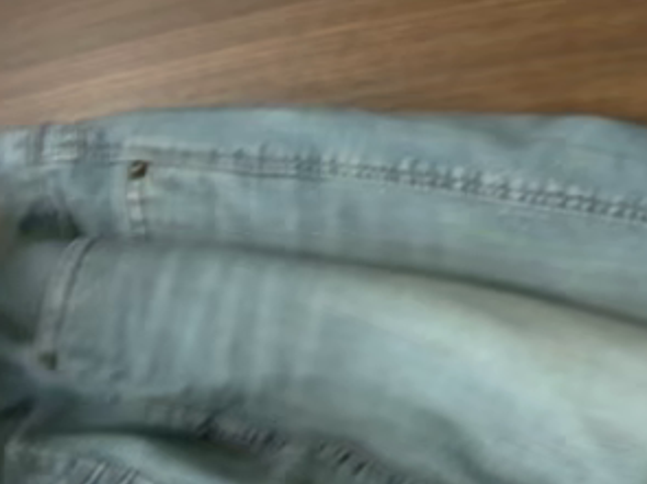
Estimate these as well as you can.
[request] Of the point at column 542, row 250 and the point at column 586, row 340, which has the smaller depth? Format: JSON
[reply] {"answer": "point at column 586, row 340"}
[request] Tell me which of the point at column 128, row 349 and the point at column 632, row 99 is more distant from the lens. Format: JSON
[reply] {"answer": "point at column 128, row 349"}
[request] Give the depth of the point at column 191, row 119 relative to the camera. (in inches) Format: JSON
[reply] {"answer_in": 12.9}
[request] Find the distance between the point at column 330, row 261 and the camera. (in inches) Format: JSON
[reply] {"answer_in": 11.7}
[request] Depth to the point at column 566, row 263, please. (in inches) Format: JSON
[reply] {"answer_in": 10.6}
